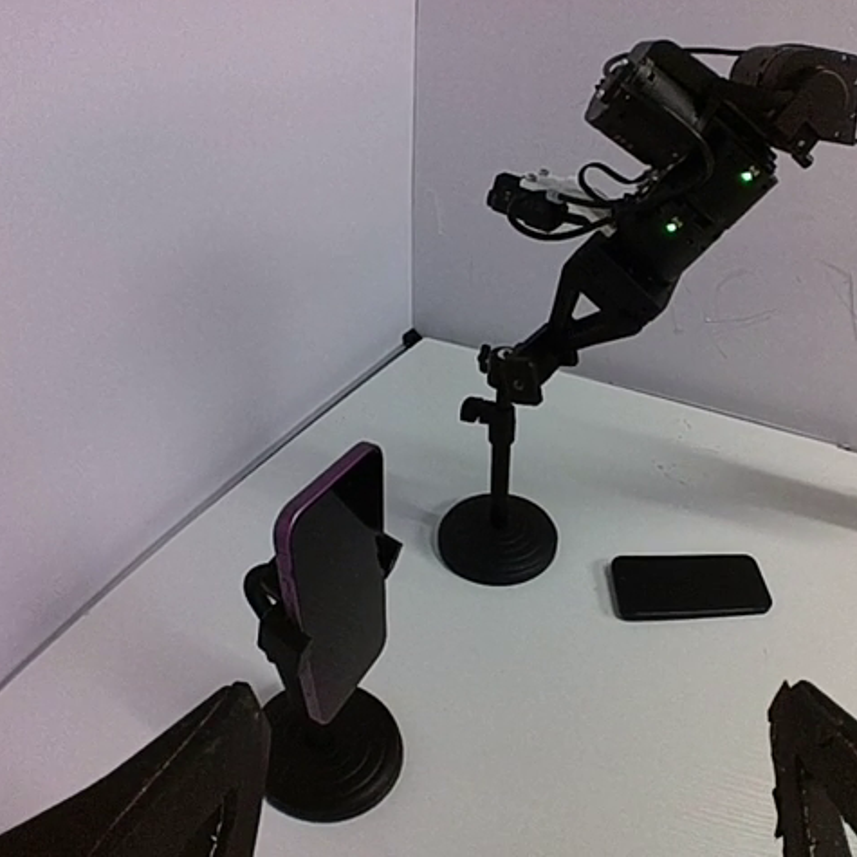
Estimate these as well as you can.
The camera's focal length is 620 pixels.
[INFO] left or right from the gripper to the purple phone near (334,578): Left
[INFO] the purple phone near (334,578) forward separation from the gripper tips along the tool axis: 0.141 meters
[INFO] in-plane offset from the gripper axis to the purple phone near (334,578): 0.080 meters left / 0.088 meters down
